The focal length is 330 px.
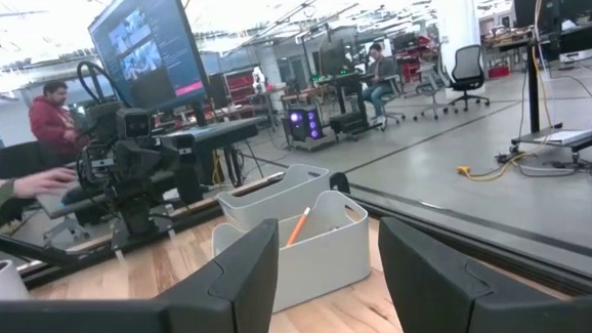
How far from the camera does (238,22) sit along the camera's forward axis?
519.8 cm

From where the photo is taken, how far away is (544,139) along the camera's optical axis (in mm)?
2883

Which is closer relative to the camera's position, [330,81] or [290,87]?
[330,81]

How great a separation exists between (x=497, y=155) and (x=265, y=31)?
3830 millimetres

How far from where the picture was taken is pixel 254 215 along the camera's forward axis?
0.548 meters

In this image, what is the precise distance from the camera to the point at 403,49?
5453mm

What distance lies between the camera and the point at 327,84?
16.862ft

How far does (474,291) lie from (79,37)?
550.8cm

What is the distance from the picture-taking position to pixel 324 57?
5.108m

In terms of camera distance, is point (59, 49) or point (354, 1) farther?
point (354, 1)

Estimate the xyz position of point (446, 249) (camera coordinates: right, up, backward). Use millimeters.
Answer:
(36, -20, -80)

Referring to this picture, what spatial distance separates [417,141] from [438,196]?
1755 mm

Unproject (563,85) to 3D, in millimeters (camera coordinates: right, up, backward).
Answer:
(3632, 1096, -4471)

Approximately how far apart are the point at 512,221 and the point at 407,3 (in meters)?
4.507

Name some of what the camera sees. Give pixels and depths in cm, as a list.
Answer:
- large lit monitor (143, 47): 117.1 cm
- office chair (468, 65): 505.3 cm

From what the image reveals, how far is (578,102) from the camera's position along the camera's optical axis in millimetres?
3788

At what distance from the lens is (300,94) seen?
17.621 feet

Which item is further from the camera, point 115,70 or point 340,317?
point 115,70
